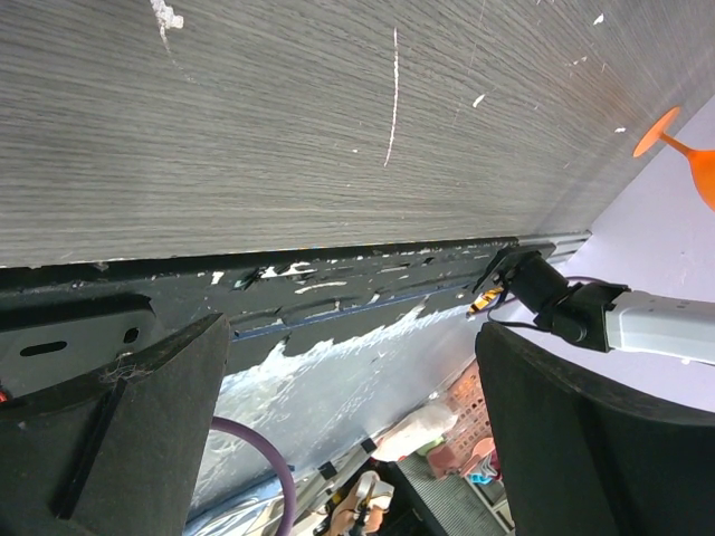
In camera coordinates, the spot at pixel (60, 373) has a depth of 8 in.
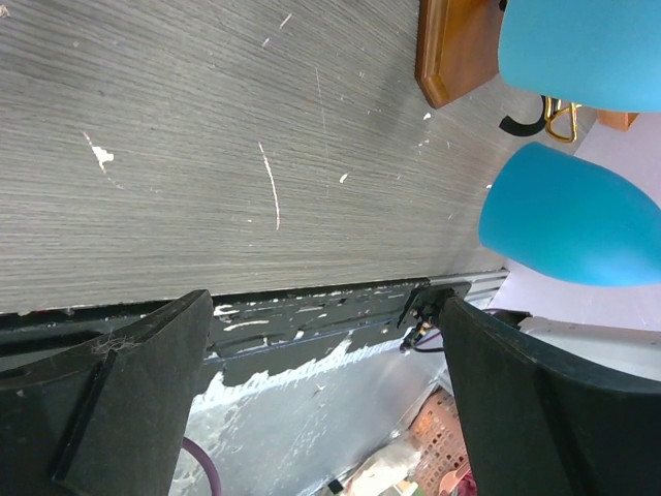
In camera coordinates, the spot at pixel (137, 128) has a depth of 8 in.
